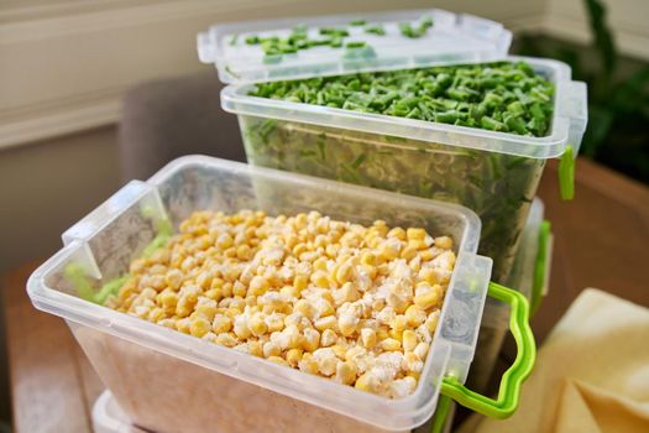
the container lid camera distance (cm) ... 68.2
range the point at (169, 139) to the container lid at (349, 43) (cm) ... 24.8
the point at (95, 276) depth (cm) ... 57.9
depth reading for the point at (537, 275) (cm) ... 68.1
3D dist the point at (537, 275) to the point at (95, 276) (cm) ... 35.0
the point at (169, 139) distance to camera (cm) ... 84.3
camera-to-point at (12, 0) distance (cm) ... 83.5
